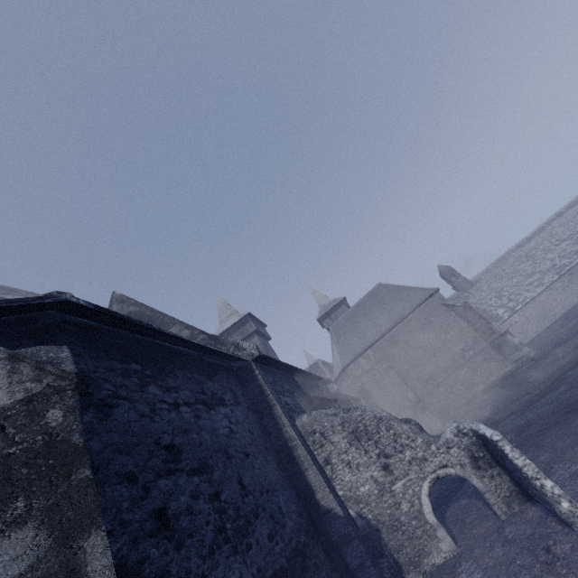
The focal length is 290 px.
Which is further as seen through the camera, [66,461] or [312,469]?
[312,469]

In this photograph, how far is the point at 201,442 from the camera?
18.5ft

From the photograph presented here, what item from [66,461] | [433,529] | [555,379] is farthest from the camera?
[555,379]

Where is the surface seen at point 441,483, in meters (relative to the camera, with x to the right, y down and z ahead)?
(6.10, 7.80, 11.58)

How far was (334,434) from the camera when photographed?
28.3 ft

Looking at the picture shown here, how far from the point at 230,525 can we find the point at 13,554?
4.02 meters

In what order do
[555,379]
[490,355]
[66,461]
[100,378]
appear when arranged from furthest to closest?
1. [490,355]
2. [555,379]
3. [100,378]
4. [66,461]

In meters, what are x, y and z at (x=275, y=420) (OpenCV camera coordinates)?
(-0.40, 4.01, 8.81)

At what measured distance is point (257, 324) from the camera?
26.0 m

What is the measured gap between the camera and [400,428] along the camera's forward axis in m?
8.05

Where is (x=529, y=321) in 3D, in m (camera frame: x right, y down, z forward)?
(25.21, 3.45, 30.27)

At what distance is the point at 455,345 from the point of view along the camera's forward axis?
21953 mm

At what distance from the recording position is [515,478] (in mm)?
6727

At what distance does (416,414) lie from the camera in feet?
71.5

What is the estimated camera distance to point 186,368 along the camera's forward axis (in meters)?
7.10

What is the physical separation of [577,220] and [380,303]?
1188 inches

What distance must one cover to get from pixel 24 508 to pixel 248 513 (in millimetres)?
4672

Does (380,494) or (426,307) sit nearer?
(380,494)

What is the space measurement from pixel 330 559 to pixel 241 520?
371 centimetres

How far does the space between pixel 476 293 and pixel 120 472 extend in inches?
1650

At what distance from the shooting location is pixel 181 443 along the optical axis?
201 inches

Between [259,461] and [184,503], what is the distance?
3.09m
